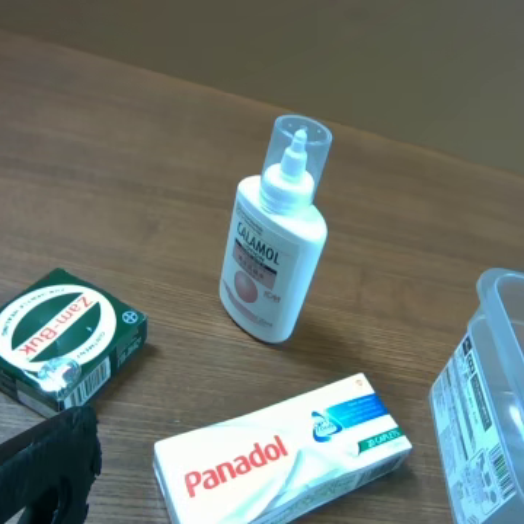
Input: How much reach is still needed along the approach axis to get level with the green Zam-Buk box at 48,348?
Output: 11.7 centimeters.
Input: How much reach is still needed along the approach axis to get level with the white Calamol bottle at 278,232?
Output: 16.0 centimeters.
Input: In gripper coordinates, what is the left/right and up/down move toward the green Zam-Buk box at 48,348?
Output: 13.9 centimeters to the left and 6.7 centimeters down.
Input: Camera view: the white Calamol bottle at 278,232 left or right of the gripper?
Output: Left.
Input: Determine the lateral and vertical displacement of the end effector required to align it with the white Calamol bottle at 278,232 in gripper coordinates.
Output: 2.8 centimeters to the left and 2.3 centimeters down.
